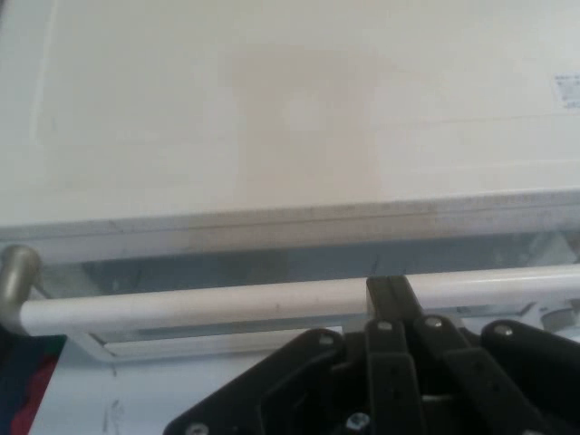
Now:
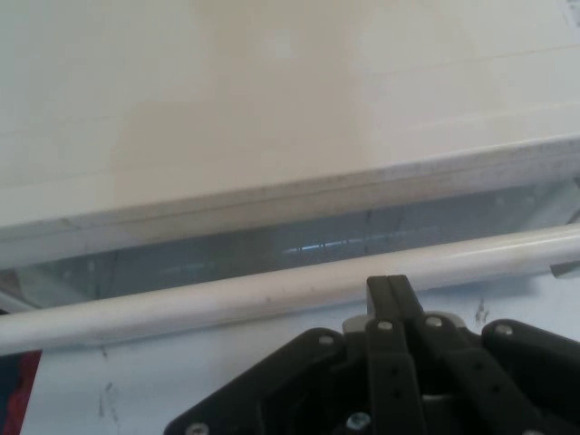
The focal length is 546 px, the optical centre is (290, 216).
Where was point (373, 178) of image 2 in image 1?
[378, 210]
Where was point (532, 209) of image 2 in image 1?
[524, 263]
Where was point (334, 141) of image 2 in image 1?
[347, 176]
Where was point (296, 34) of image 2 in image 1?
[322, 87]
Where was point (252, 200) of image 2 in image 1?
[272, 221]
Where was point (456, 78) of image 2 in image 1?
[455, 133]
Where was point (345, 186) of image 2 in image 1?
[353, 216]
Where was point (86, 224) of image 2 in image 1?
[128, 228]
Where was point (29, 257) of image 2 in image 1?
[73, 255]
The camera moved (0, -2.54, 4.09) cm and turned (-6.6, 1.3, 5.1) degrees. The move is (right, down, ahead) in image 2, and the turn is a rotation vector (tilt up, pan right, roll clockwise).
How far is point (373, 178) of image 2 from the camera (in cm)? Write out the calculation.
Match in image 1: (378, 210)
Lens distortion: small
Corrected for the turn = (378, 210) rotated by (6.6, -1.3, -5.1) degrees = (362, 140)
Parallax in y = 140 - 178 = -38 px
Pixels from centre = 140 - 216 = -76 px
Depth = (focal length * move down - pixels from centre * move ahead) / parallax = (546 * (-2.54) - (-76) * 4.09) / (-38) = (-1386.84 - (-310.84)) / (-38) = -1076 / (-38) = 28.3 cm
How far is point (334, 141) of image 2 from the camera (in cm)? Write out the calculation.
Match in image 1: (347, 176)
Lens distortion: small
Corrected for the turn = (347, 176) rotated by (6.6, -1.3, -5.1) degrees = (329, 108)
Parallax in y = 108 - 141 = -33 px
Pixels from centre = 108 - 216 = -108 px
Depth = (focal length * move down - pixels from centre * move ahead) / parallax = (546 * (-2.54) - (-108) * 4.09) / (-33) = (-1386.84 - (-441.72)) / (-33) = -945.12 / (-33) = 28.6 cm
